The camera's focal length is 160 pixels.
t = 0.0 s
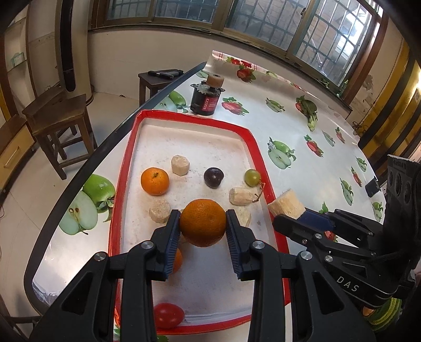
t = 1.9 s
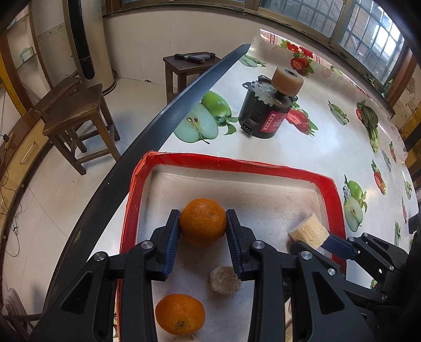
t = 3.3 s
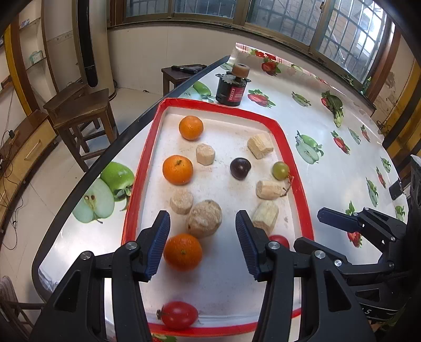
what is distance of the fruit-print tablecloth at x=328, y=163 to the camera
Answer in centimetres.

around 27.0 cm

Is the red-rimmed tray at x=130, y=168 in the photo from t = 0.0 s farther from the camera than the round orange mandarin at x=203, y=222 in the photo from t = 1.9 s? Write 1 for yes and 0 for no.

1

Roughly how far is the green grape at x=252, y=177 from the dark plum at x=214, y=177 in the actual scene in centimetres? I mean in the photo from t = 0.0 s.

around 6.5 cm

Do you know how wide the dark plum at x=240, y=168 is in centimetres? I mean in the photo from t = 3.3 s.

around 2.5 cm

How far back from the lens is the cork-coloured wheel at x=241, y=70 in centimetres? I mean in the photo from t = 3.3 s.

around 25.7 cm

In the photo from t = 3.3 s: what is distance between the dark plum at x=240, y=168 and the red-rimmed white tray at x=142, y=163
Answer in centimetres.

around 11.6 cm

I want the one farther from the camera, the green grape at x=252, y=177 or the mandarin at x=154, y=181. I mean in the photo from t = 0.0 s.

the green grape

